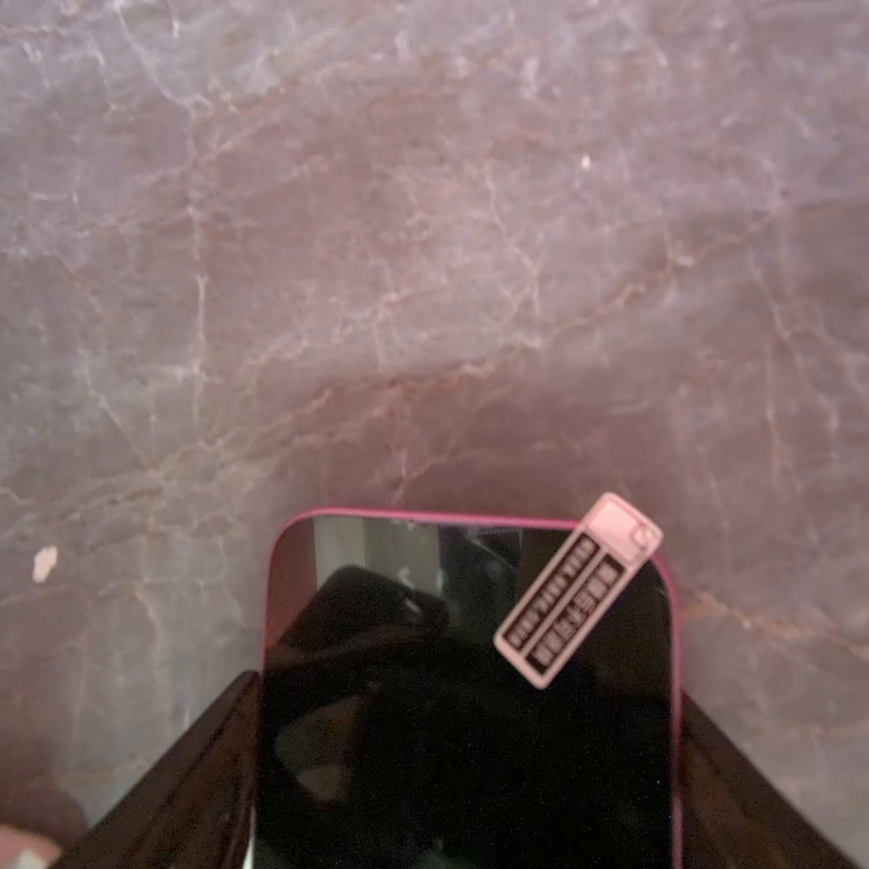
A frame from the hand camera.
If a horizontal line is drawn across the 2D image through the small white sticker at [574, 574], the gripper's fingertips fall below it.
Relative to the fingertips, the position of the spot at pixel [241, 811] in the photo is lower.
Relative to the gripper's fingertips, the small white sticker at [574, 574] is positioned 0.8 inches to the right, 1.3 inches up and 0.1 inches back.
